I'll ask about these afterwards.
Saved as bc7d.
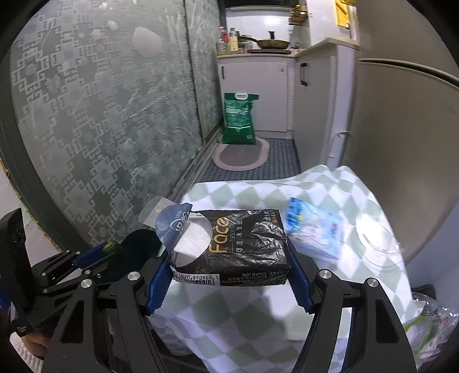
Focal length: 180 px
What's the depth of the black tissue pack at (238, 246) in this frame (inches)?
3.8
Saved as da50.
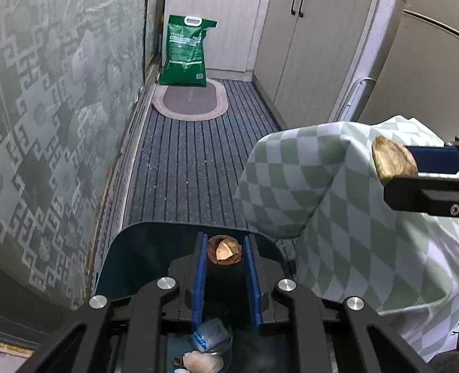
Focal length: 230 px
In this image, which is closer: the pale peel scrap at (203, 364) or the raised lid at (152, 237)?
raised lid
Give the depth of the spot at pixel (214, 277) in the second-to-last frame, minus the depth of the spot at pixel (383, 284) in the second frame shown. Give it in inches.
-2.0
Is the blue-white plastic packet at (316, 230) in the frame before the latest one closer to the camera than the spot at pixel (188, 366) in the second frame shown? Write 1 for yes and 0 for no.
1
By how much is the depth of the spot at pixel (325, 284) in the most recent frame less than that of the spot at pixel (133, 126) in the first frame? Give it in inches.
10.2
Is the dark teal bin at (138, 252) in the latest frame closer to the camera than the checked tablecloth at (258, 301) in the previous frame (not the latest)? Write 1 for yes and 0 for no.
0
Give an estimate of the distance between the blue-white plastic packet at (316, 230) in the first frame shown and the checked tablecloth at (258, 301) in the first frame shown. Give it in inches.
3.5
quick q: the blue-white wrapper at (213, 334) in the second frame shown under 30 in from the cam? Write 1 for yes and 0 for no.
1
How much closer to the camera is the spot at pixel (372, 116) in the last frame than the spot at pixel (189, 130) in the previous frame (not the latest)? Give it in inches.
14.0
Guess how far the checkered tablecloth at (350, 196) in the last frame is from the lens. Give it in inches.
7.0
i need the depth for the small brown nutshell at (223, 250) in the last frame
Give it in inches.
4.7
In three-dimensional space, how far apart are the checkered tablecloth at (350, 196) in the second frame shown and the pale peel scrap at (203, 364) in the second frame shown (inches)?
16.4
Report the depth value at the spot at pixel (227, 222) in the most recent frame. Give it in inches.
25.4
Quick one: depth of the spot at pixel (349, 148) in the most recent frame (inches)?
6.8
